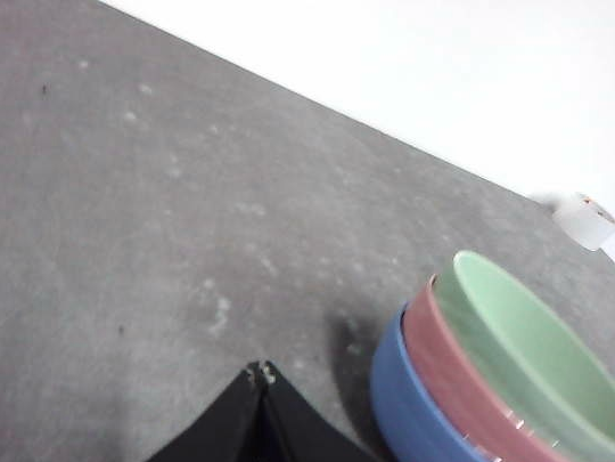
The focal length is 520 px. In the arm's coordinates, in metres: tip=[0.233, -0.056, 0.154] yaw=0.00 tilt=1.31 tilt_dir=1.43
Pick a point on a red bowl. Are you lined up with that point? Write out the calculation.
Red bowl: pixel (460, 390)
Where the gripper would land if it went straight down: below the image
Error right in the image: about 0.150 m
Error up in the image: about 0.103 m
Image right, in the arm's axes = (cos(yaw), sin(yaw)) = (cos(0.00), sin(0.00)) = (1.000, 0.000)
Image up, in the arm's axes = (-sin(yaw), cos(yaw)) = (0.000, 1.000)
Move = error right * image right + error up * image up = 0.150 * (1.000, 0.000) + 0.103 * (0.000, 1.000) = (0.150, 0.103) m
New position = tip + move = (0.233, -0.056) + (0.150, 0.103) = (0.383, 0.047) m
Length of the move = sqrt(0.150^2 + 0.103^2) = 0.182 m
Lined up (within 0.02 m)? 0.182 >= 0.02, so no
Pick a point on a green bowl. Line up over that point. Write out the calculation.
Green bowl: pixel (516, 356)
Where the gripper would land if it went straight down: below the image
Error right in the image: about 0.154 m
Error up in the image: about 0.100 m
Image right, in the arm's axes = (cos(yaw), sin(yaw)) = (cos(0.00), sin(0.00)) = (1.000, 0.000)
Image up, in the arm's axes = (-sin(yaw), cos(yaw)) = (0.000, 1.000)
Move = error right * image right + error up * image up = 0.154 * (1.000, 0.000) + 0.100 * (0.000, 1.000) = (0.154, 0.100) m
New position = tip + move = (0.233, -0.056) + (0.154, 0.100) = (0.387, 0.044) m
Length of the move = sqrt(0.154^2 + 0.100^2) = 0.184 m
Lined up before the move (within 0.02 m)? 0.184 >= 0.02, so no
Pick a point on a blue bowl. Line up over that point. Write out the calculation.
Blue bowl: pixel (423, 438)
Where the gripper would land if it went straight down: below the image
Error right in the image: about 0.156 m
Error up in the image: about 0.100 m
Image right, in the arm's axes = (cos(yaw), sin(yaw)) = (cos(0.00), sin(0.00)) = (1.000, 0.000)
Image up, in the arm's axes = (-sin(yaw), cos(yaw)) = (0.000, 1.000)
Move = error right * image right + error up * image up = 0.156 * (1.000, 0.000) + 0.100 * (0.000, 1.000) = (0.156, 0.100) m
New position = tip + move = (0.233, -0.056) + (0.156, 0.100) = (0.389, 0.044) m
Length of the move = sqrt(0.156^2 + 0.100^2) = 0.185 m
Lined up before the move (within 0.02 m)? 0.185 >= 0.02, so no
